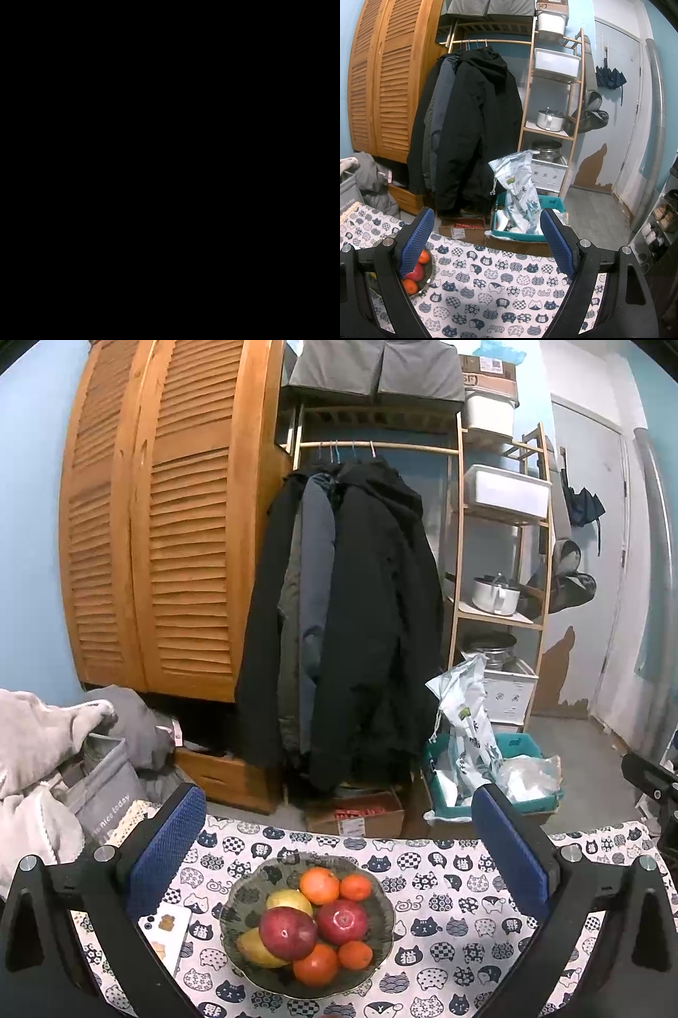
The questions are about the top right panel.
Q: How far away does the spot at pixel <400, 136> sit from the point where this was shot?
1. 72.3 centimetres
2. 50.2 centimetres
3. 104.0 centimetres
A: 1. 72.3 centimetres
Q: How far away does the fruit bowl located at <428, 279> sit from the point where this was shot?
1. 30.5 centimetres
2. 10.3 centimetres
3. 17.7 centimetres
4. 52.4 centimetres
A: 1. 30.5 centimetres
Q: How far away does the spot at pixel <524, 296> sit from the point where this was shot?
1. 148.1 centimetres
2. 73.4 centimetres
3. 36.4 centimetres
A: 3. 36.4 centimetres
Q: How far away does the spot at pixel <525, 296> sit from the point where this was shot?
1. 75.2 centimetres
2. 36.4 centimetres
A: 2. 36.4 centimetres
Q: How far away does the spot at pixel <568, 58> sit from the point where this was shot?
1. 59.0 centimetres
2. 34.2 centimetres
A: 1. 59.0 centimetres
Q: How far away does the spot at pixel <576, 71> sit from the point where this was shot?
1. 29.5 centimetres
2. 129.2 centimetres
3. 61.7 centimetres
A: 3. 61.7 centimetres
